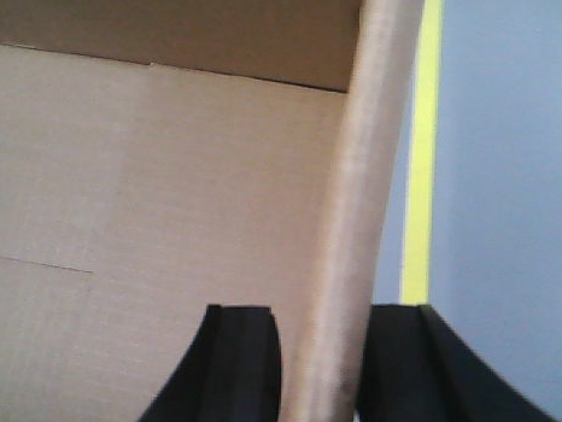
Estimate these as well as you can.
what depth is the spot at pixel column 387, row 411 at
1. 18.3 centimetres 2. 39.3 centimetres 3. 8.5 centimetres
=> 3.
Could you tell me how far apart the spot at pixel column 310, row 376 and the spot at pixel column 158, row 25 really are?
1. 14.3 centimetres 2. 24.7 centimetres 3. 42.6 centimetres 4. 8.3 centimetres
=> 2.
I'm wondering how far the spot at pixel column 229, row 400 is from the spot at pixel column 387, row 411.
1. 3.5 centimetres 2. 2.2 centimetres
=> 2.
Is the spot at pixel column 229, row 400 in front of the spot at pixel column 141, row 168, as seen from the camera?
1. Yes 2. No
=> 1.
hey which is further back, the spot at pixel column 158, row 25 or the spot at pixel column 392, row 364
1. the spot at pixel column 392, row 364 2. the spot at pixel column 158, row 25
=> 2.
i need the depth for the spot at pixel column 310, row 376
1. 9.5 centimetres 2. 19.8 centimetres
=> 1.
